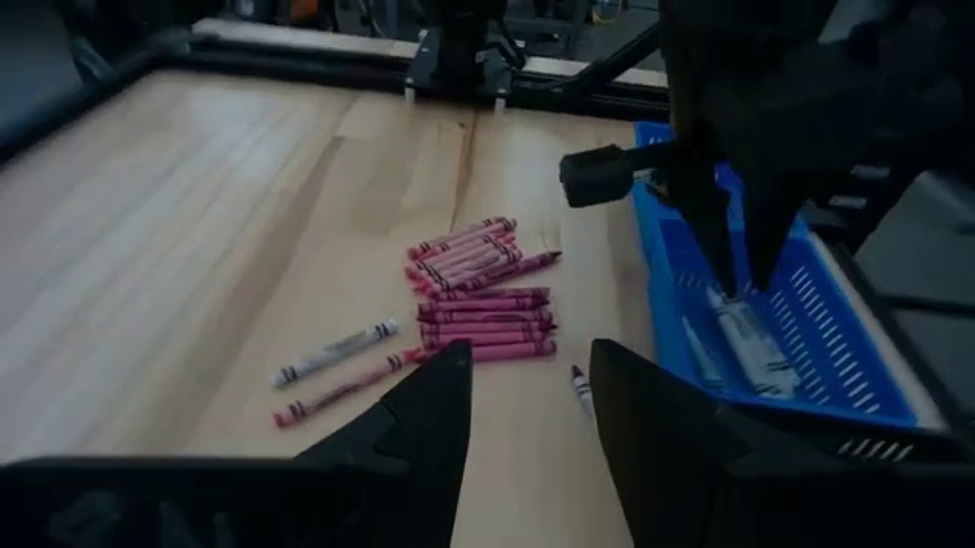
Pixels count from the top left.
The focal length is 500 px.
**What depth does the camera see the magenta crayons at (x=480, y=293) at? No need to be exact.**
That's 0.35 m.

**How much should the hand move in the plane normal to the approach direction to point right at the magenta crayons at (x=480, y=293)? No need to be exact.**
Move 0.02 m to the left and 0.07 m down.

